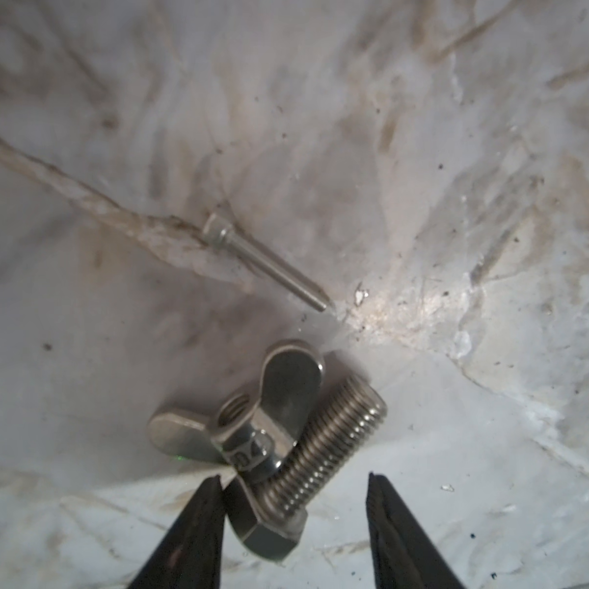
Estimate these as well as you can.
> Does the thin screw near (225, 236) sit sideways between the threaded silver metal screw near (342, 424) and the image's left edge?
Yes
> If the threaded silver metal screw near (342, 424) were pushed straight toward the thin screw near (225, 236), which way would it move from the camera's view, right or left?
Left
